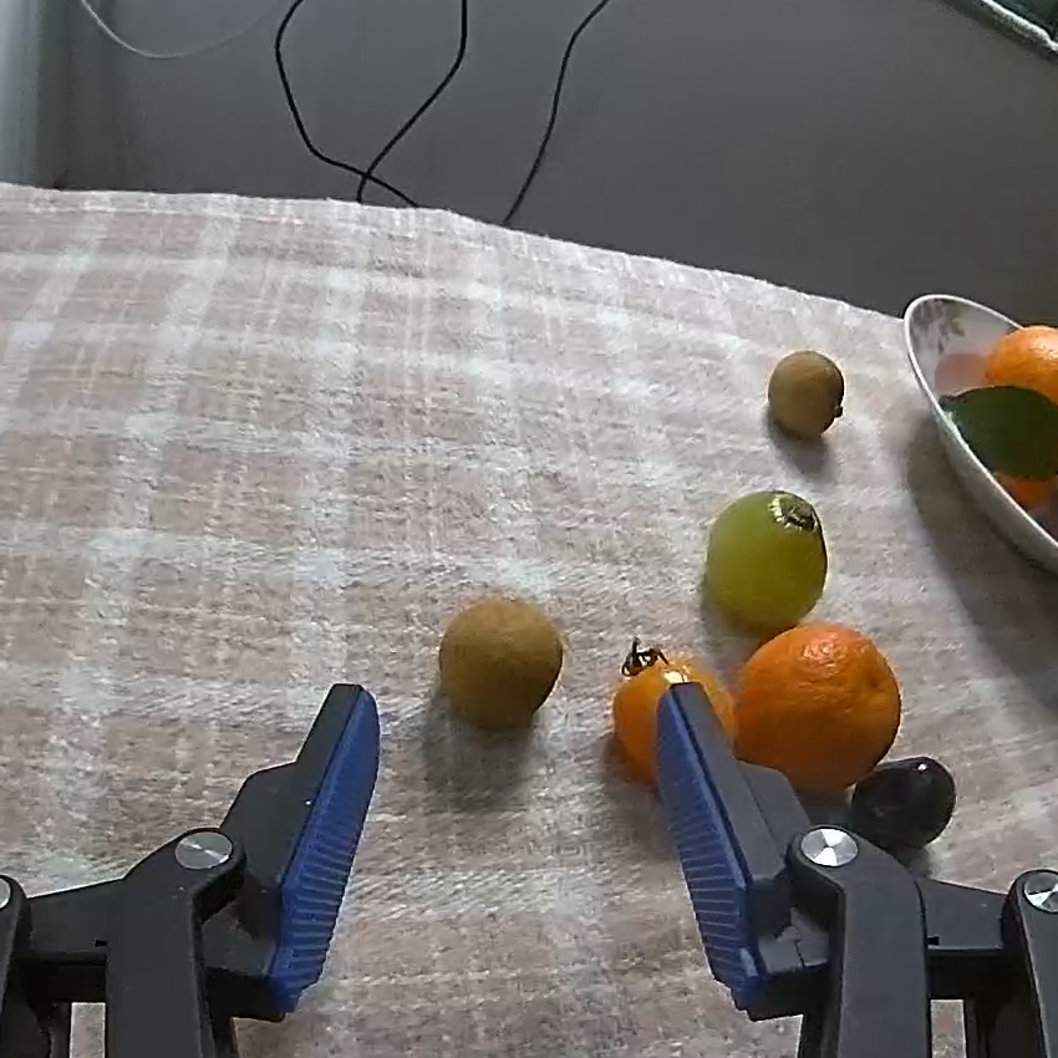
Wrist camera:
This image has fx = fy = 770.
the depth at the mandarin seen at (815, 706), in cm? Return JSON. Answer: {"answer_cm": 14.5}
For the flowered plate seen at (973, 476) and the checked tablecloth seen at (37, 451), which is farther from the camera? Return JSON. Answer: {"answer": "flowered plate"}
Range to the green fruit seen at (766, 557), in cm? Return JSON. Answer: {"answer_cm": 18.0}
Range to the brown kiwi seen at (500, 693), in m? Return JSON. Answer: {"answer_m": 0.148}
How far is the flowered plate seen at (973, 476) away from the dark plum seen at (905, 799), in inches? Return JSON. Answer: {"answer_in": 5.1}
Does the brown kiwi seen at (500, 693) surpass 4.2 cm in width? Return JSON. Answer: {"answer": false}
